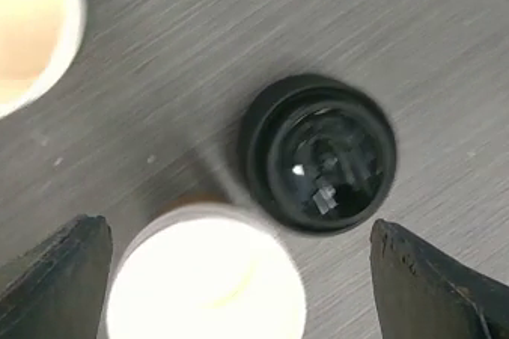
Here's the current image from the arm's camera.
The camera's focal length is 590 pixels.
Prompt: Distance the end effector must still advance to come level with the black lid at column 318, row 145, in inches? Reply in plain English.
Response: In the gripper's forward direction, the gap from the tips to the black lid at column 318, row 145 measures 5.1 inches.

Prompt: right shift needed to reach the black lid at column 318, row 145? Answer yes or no.
Response: yes

